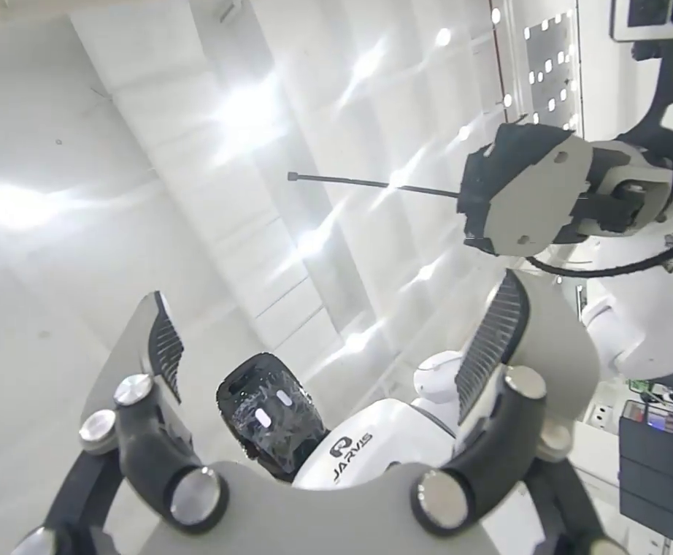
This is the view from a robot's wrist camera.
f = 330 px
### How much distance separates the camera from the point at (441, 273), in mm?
about 7677 millimeters

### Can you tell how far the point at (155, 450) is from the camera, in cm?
about 6.5 centimeters

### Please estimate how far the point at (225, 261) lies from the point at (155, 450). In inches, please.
about 228.2 inches

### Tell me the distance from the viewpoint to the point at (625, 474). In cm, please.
about 429.4 centimeters

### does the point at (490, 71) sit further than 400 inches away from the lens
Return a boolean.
false

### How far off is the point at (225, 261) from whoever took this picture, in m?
about 5.532 meters

